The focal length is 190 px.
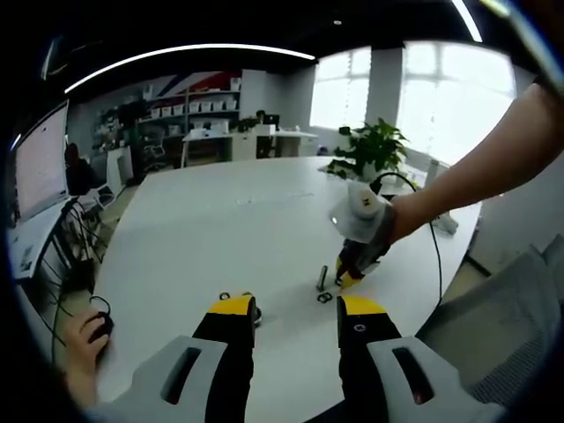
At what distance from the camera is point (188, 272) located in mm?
330

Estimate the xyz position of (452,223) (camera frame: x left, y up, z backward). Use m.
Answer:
(-0.624, -0.037, -0.537)

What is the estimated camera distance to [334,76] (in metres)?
3.207

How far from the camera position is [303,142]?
308.5cm

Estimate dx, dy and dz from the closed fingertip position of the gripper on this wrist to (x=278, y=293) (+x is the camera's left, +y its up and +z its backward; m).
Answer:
(0.024, -0.095, -0.193)

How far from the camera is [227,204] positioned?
592 mm

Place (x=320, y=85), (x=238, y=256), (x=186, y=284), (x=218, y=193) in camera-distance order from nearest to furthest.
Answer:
(x=186, y=284)
(x=238, y=256)
(x=218, y=193)
(x=320, y=85)

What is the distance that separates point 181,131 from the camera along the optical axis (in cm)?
411.3

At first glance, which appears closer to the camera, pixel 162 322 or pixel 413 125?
pixel 162 322

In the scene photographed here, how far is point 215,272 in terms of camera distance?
1.126 ft

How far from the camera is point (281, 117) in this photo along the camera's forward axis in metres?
5.303

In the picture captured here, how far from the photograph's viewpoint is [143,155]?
131.17 inches

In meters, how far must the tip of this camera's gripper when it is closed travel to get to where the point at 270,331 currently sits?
0.186

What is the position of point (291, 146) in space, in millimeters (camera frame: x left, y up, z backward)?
(43, 1239, -3301)

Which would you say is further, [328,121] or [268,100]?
[268,100]

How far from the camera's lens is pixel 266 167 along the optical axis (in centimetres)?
98.6

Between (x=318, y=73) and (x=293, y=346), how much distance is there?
4.993 meters

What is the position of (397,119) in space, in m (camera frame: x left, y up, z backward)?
(-1.540, 1.406, -2.216)

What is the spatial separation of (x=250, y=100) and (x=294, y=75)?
149.6 cm

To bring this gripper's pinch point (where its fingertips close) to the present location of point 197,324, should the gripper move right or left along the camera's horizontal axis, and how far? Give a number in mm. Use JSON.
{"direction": "left", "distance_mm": 154}

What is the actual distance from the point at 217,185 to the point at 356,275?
25.76 inches

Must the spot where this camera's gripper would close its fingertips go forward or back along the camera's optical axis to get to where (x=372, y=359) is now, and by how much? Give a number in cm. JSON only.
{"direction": "back", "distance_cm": 7.5}

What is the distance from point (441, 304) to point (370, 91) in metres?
3.327

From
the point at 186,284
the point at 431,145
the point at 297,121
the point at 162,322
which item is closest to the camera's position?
the point at 162,322

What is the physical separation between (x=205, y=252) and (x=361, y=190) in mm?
353

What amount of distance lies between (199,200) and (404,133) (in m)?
2.780

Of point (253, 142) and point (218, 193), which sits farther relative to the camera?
point (253, 142)
